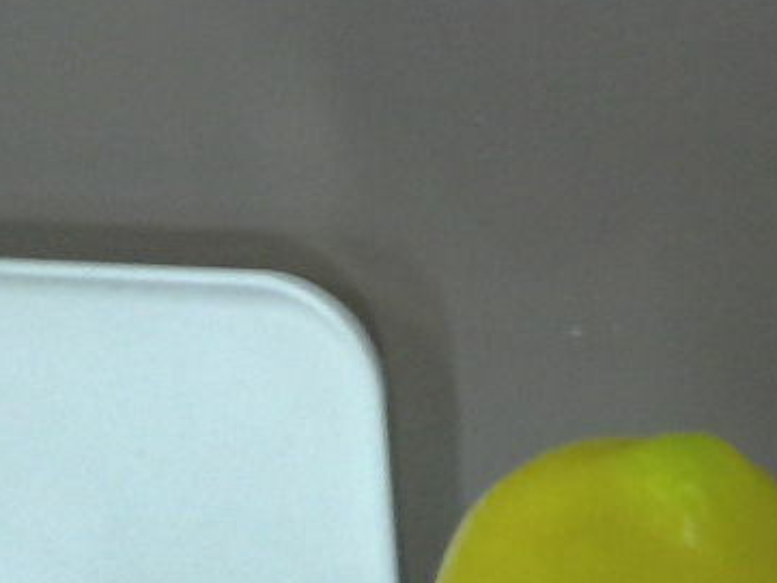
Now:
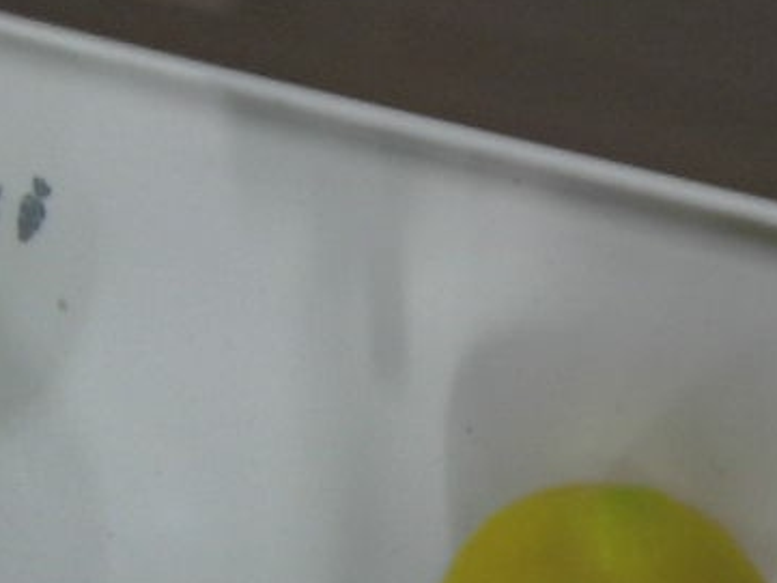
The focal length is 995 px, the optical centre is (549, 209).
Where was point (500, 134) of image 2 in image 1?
[106, 256]
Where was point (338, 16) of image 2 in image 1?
out of view
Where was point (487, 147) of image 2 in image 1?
[94, 267]
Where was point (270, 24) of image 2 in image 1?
out of view
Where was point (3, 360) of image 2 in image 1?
out of view
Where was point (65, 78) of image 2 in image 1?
out of view
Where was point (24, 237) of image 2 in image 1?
out of view
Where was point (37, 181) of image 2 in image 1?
out of view
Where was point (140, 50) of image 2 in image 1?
out of view
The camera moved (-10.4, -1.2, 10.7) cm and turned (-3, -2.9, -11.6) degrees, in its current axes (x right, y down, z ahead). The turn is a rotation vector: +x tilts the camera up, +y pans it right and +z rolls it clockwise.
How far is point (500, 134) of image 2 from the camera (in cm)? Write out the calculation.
Match in image 1: (106, 256)
Lens distortion: small
With the camera's turn undone = (106, 256) rotated by (3, 2.9, 11.6) degrees = (169, 121)
Shift in x = 169 − 500 = -331 px
Pixels from centre = 169 − 549 = -380 px
Depth = (focal length × move right − pixels from centre × move ahead) ÷ shift = (995 × (-10.4) − (-380) × 10.7) ÷ (-331) = (-10348 − (-4066)) ÷ (-331) = -6282 ÷ (-331) = 19.0 cm
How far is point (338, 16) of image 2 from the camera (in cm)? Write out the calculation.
Match in image 1: out of view, so can't triangulate
Depth by eye ≈ 19.3 cm
